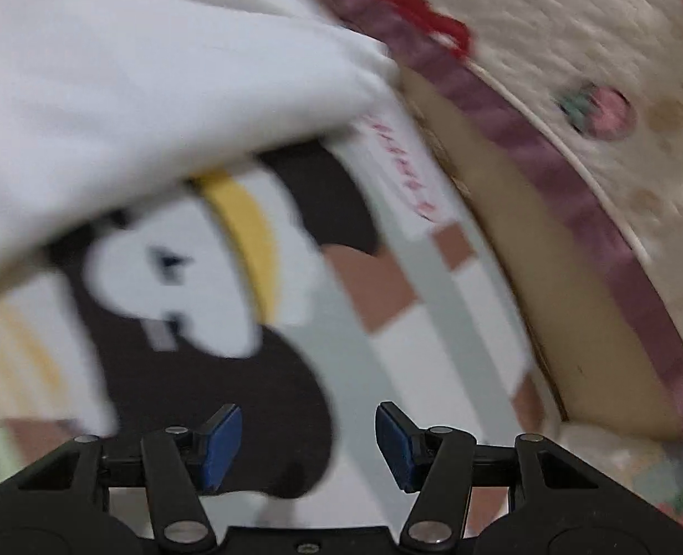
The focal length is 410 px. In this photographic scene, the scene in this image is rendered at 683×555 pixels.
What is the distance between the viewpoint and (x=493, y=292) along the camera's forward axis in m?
0.438

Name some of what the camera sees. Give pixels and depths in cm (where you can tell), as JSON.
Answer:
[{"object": "white garment", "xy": [108, 91]}, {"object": "quilted cover", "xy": [562, 35], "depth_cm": 31.6}]

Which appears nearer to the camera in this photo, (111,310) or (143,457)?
(143,457)

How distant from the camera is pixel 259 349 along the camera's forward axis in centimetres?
24.8

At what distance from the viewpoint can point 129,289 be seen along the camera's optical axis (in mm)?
209

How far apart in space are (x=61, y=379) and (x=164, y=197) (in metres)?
0.131

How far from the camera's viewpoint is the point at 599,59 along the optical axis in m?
0.304

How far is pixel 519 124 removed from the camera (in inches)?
15.13

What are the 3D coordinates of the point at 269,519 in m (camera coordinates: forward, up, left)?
(0.209, -0.141, 0.041)

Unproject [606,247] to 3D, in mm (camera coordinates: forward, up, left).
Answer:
(355, 37, -268)

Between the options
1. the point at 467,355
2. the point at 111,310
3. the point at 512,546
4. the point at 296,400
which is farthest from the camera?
the point at 467,355

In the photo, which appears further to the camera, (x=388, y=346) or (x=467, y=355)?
(x=467, y=355)

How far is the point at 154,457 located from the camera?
76 mm

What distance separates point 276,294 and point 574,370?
1.264 feet

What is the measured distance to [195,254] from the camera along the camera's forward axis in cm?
24.4

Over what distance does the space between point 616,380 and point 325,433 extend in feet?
1.218

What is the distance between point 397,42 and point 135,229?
37.8 centimetres

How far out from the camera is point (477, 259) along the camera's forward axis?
44.0 cm
